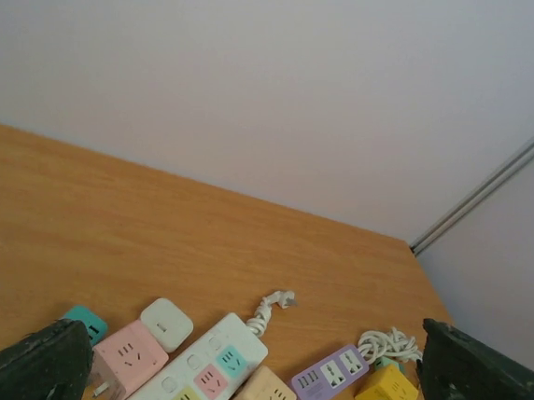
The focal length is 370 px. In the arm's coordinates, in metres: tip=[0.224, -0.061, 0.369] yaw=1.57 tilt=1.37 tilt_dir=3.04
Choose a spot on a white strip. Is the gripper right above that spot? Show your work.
White strip: pixel (189, 393)
Where the gripper would land: below the picture
Error right in the picture: about 0.095 m
Error up in the picture: about 0.140 m
Picture right, in the arm's axes = (cos(yaw), sin(yaw)) = (cos(1.57), sin(1.57)) = (0.001, 1.000)
Picture up, in the arm's axes = (-sin(yaw), cos(yaw)) = (-1.000, 0.001)
Move = error right * picture right + error up * picture up = 0.095 * (0.001, 1.000) + 0.140 * (-1.000, 0.001) = (-0.140, 0.095) m
Target = tip + move = (0.224, -0.061) + (-0.140, 0.095) = (0.084, 0.034) m
Distance to move = sqrt((-0.140)^2 + 0.095^2) = 0.169 m
Lined up (within 0.02 m)? 0.169 >= 0.02, so no
